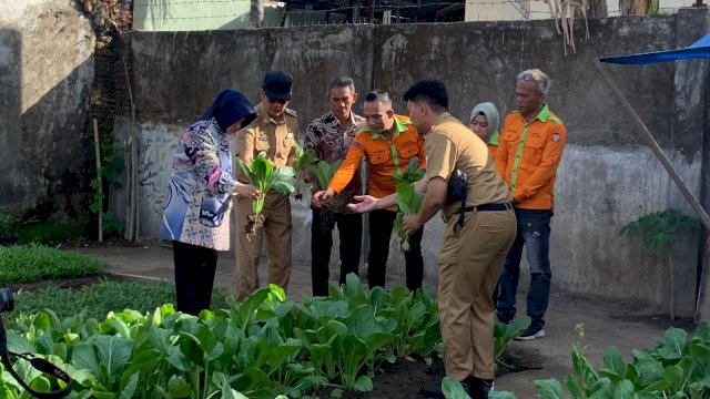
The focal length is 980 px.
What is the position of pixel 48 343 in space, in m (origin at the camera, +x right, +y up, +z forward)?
(-1.62, -0.76, 5.18)

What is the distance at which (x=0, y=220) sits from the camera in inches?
457

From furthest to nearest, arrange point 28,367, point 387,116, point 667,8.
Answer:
1. point 667,8
2. point 387,116
3. point 28,367

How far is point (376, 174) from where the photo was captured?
7.66 metres

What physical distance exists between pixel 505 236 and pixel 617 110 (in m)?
3.43

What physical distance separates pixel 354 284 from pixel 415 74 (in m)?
3.79

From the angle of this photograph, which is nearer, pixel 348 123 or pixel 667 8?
pixel 348 123

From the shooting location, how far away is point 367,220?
10.4m

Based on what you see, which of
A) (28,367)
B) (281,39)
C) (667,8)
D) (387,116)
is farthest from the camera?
(667,8)

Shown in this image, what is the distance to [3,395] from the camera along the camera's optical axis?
14.6ft

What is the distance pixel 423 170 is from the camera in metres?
7.32

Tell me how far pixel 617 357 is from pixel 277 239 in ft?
10.2

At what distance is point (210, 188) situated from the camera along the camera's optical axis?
6574mm

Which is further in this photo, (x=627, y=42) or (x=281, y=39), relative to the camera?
(x=281, y=39)

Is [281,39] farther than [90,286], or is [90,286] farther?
[281,39]

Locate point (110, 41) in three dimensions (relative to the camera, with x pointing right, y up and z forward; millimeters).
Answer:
(-3218, 2079, 12867)

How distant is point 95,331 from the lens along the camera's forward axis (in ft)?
18.4

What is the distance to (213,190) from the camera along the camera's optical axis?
6582mm

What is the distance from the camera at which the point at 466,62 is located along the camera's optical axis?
9.66m

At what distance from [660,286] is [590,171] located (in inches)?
47.1

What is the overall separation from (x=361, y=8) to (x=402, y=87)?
18.3ft

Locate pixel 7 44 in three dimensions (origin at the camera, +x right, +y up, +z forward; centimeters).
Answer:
(-422, 188, 1186)

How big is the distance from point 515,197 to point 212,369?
3137mm
